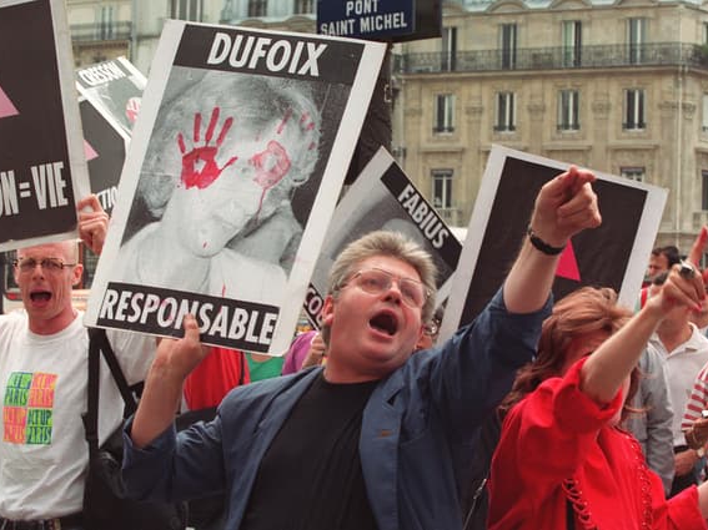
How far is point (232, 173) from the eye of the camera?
165 inches

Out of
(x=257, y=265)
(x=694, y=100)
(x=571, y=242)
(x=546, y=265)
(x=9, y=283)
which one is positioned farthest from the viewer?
(x=694, y=100)

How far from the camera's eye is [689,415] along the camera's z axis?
715cm

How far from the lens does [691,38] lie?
5598cm

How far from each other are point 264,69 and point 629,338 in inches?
54.8

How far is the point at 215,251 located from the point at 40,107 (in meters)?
1.10

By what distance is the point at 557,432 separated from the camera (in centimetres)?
361

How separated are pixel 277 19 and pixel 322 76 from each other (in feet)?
178

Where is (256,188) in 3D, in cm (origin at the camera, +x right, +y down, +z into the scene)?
(-26, -20, 416)

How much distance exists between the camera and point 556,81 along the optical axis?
55798mm

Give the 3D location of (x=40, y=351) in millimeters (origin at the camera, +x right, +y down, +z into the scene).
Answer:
(-1087, 299, 5475)

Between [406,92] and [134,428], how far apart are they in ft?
176

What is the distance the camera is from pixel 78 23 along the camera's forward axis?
200 feet

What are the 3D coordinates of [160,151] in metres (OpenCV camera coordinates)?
(-0.52, -0.31, 4.25)

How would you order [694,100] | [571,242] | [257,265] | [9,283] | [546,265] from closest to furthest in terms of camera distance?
[546,265]
[257,265]
[571,242]
[9,283]
[694,100]

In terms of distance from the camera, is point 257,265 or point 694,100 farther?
point 694,100

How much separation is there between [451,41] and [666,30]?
25.0ft

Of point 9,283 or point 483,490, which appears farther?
point 9,283

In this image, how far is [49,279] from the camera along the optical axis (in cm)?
552

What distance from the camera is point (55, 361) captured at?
5416 millimetres

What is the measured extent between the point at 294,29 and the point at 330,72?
52.6 m

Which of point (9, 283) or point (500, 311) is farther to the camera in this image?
point (9, 283)

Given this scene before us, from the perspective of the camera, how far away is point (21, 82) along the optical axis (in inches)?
194
